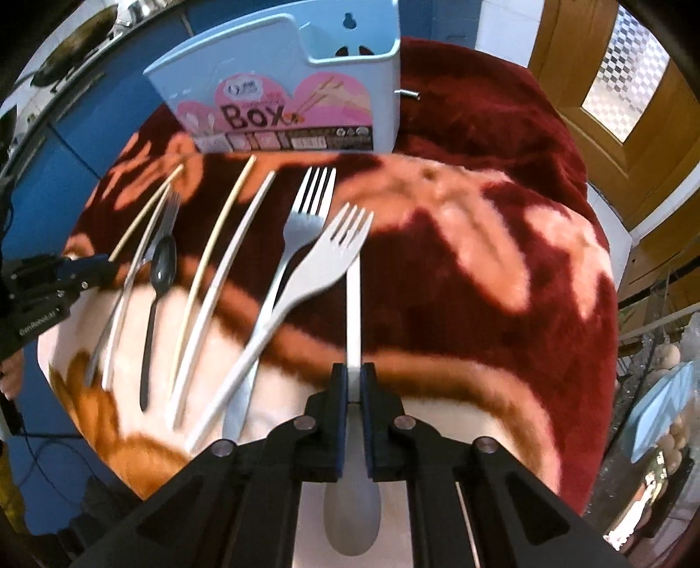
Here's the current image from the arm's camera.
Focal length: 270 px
1. closer to camera: the surface at (529,136) or the surface at (556,411)?
surface at (556,411)
2. Compare the depth of the surface at (241,457) and the surface at (554,155). Which is farther?
surface at (554,155)
3. What's the z-distance of the surface at (460,473) from the camera (centimeters)?
6.2
4. Has the surface at (371,201) got more than 10cm of space between it and the camera? Yes or no?
Yes.
5. Say how far the surface at (241,457) is from the surface at (520,405). I need it in centimeters.
12.8
